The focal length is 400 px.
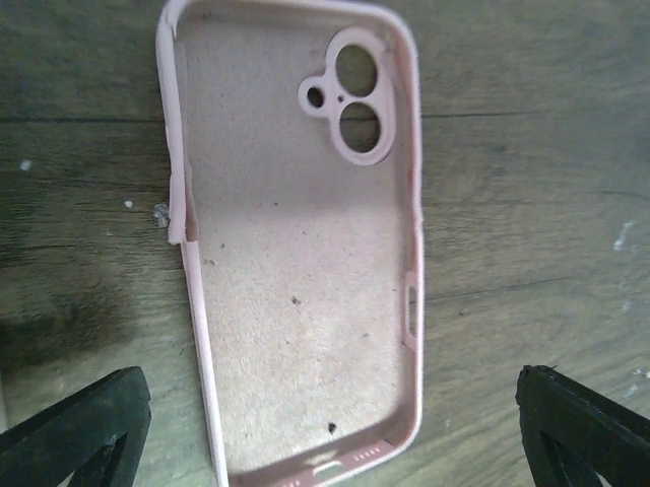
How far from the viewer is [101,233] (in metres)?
0.101

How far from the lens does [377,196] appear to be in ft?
0.445

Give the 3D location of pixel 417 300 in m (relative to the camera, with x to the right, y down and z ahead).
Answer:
(0.032, 0.019, 0.143)

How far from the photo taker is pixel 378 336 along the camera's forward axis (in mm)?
145

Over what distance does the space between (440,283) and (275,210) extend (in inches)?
3.09

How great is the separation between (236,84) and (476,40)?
9.7 cm

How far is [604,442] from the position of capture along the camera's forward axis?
67mm

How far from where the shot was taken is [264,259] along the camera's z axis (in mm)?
120

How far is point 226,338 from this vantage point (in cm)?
11.9

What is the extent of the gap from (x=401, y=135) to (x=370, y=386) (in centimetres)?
9.2

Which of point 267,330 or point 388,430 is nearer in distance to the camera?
point 267,330

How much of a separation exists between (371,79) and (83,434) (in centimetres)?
12.2

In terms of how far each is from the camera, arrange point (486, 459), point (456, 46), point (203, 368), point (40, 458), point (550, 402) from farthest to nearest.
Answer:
point (486, 459) > point (456, 46) > point (203, 368) > point (550, 402) > point (40, 458)

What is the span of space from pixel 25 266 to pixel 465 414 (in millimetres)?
178

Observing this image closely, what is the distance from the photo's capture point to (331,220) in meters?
0.129

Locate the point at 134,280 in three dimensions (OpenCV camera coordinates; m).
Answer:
(-0.053, 0.009, 0.107)

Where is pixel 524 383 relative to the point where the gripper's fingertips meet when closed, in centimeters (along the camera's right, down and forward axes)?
(4.6, -0.3, -0.2)

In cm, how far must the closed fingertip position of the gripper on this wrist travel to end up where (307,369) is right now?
4.0

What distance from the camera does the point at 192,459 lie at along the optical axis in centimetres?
12.3

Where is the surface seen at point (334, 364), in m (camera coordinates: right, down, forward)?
(0.002, 0.041, 0.138)

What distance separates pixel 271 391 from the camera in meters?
0.129

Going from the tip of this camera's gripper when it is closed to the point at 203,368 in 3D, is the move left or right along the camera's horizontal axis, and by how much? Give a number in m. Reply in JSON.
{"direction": "left", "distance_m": 0.037}

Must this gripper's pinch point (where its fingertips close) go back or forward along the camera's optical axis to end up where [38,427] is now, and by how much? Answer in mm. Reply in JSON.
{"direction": "back", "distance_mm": 32}

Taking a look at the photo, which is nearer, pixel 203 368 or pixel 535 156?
pixel 203 368

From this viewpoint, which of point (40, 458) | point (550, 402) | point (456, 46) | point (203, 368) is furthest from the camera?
point (456, 46)

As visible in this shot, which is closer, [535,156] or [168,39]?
[168,39]
